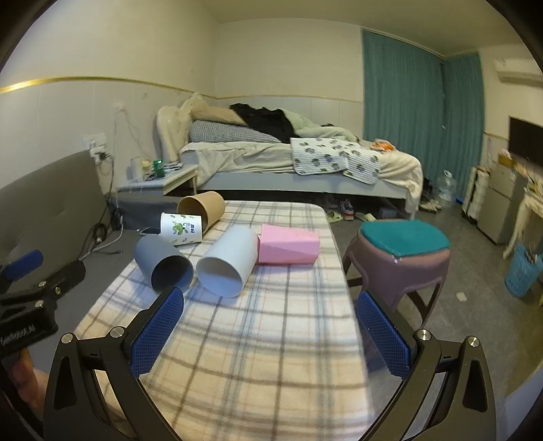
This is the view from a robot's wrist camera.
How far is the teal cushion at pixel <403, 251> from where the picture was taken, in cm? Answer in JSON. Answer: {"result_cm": 45.7}
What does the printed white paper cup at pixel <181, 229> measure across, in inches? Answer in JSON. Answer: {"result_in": 2.4}
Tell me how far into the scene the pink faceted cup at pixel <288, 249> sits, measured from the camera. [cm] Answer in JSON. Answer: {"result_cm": 32.8}
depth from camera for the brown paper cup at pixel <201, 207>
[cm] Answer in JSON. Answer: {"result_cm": 44.5}
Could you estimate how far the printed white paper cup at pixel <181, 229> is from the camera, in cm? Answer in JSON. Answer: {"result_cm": 37.7}
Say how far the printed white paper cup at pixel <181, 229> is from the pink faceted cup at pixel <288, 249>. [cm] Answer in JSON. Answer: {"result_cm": 20.9}
